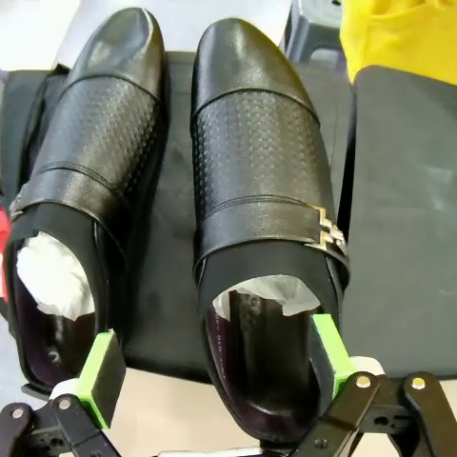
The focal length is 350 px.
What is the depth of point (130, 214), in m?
0.203
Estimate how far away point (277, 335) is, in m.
0.175
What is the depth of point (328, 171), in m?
0.201
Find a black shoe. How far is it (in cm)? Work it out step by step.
Pixel: (263, 188)
Edge pixels: (197, 232), (335, 229)
Span in pixels = √((335 - 197)² + (232 - 229)²) = 138 px
Real span ≈ 7.1 cm
Distance = focal length · real span / span in pixels = 350 · 7.1 / 138 = 18.0 cm
